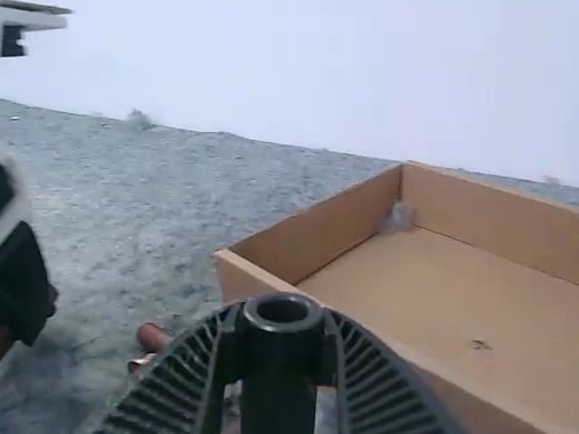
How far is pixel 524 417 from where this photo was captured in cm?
13.7

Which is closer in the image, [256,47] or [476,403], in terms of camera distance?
[476,403]

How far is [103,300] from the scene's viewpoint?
265 millimetres

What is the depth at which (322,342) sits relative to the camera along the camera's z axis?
4.62 inches

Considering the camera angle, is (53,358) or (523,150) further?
(523,150)

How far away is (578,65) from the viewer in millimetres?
353

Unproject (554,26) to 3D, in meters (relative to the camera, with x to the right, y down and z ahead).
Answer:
(0.184, -0.132, 0.349)

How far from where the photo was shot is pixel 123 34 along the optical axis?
524 mm

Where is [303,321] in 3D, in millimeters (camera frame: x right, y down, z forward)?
(3, 24, 114)

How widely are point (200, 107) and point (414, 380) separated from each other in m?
0.461

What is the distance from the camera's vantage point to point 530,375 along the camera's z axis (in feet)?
0.680

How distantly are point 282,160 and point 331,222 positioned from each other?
0.178 meters

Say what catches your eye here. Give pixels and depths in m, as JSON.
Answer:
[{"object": "brown cardboard box", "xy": [570, 242], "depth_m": 0.250}, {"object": "black cylindrical sleeve", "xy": [276, 385], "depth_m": 0.117}]

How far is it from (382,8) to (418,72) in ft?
0.187

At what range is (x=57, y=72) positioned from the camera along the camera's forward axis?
23.32 inches

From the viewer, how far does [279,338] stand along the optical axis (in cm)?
11.1

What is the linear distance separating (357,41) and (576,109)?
0.174 m

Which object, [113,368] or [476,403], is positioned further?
[113,368]
